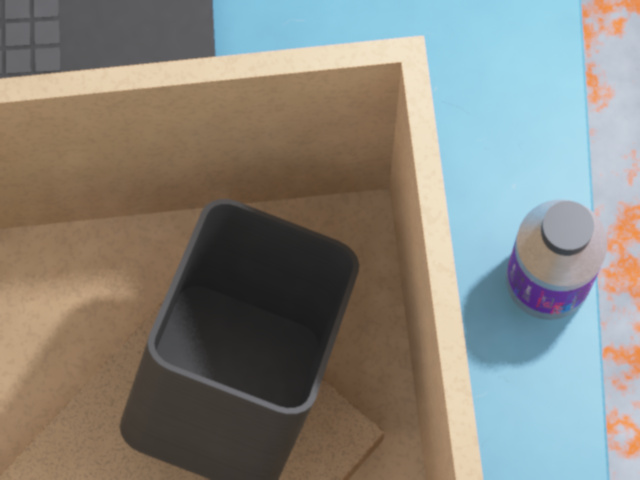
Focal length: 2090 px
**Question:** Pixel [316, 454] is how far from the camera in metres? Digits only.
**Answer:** 1.26

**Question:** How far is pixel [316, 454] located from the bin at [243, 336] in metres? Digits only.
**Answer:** 0.08

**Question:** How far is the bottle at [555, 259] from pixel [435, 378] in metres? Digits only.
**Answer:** 0.14

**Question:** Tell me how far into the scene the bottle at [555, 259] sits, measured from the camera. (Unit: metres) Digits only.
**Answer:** 1.23

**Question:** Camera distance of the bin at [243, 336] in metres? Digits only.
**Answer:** 1.27

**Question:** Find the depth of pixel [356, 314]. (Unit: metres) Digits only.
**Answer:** 1.32

